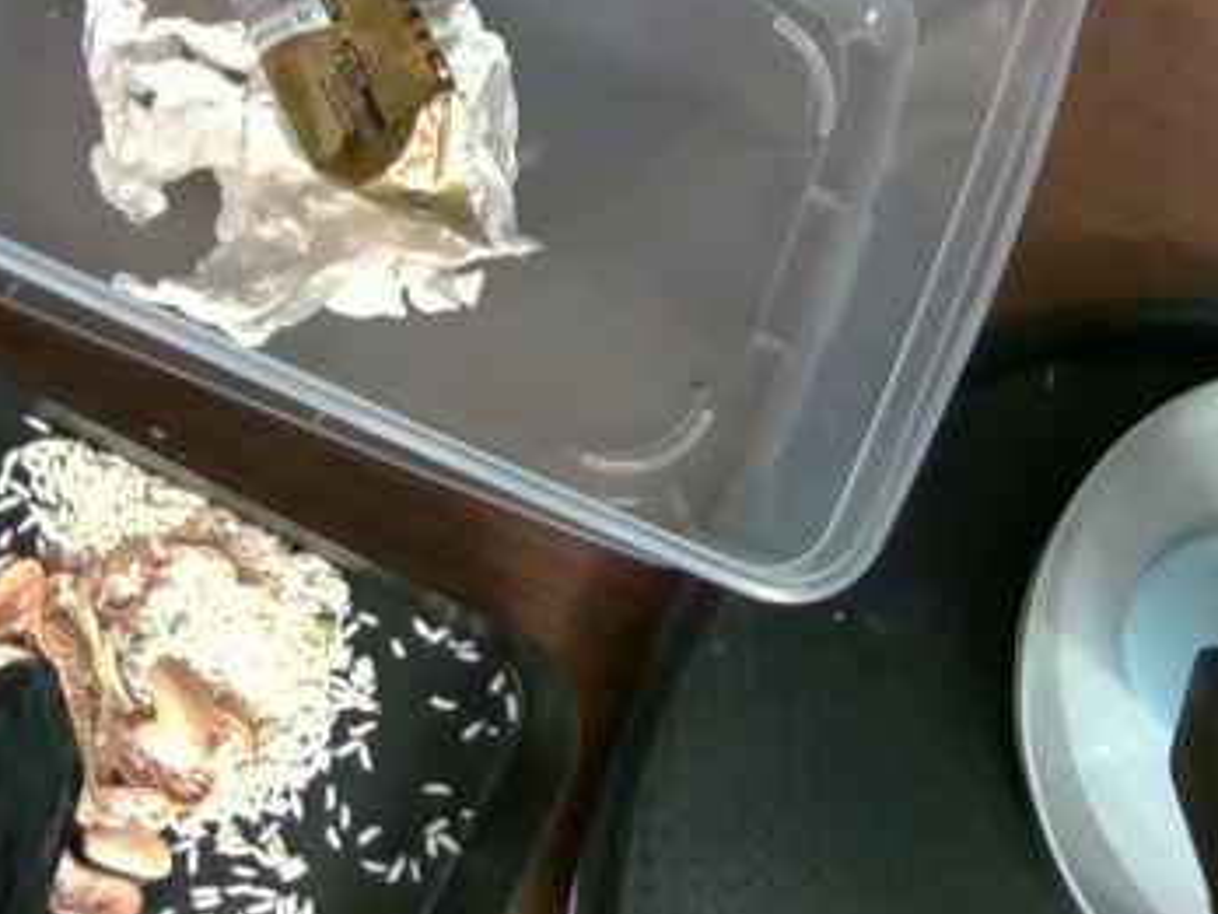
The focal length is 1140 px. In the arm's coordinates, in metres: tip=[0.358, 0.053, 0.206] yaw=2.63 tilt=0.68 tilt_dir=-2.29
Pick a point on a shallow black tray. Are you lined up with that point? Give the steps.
Shallow black tray: pixel (817, 817)
Spot straight below the gripper: (495, 605)
Error right in the picture ≈ 0.089 m
Error up in the picture ≈ -0.057 m
Picture right, in the arm's axes = (cos(yaw), sin(yaw)) = (cos(2.63), sin(2.63)) = (-0.872, 0.490)
Picture up, in the arm's axes = (-sin(yaw), cos(yaw)) = (-0.490, -0.872)
Move = error right * picture right + error up * picture up = 0.089 * (-0.872, 0.490) + (-0.057) * (-0.490, -0.872) = (-0.050, 0.093) m
Target = tip + move = (0.358, 0.053) + (-0.050, 0.093) = (0.308, 0.146) m
Length of the move = sqrt((-0.050)^2 + 0.093^2) = 0.106 m
Lined up (within 0.02 m)? 0.106 >= 0.02, so no
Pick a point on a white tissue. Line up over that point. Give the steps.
White tissue: pixel (341, 253)
Spot straight below the gripper: (495, 605)
Error right in the picture ≈ -0.041 m
Error up in the picture ≈ 0.080 m
Picture right, in the arm's axes = (cos(yaw), sin(yaw)) = (cos(2.63), sin(2.63)) = (-0.872, 0.490)
Picture up, in the arm's axes = (-sin(yaw), cos(yaw)) = (-0.490, -0.872)
Move = error right * picture right + error up * picture up = -0.041 * (-0.872, 0.490) + 0.080 * (-0.490, -0.872) = (-0.003, -0.090) m
Target = tip + move = (0.358, 0.053) + (-0.003, -0.090) = (0.355, -0.037) m
Length of the move = sqrt((-0.003)^2 + (-0.090)^2) = 0.090 m
Lined up before moving (within 0.02 m)? 0.090 >= 0.02, so no
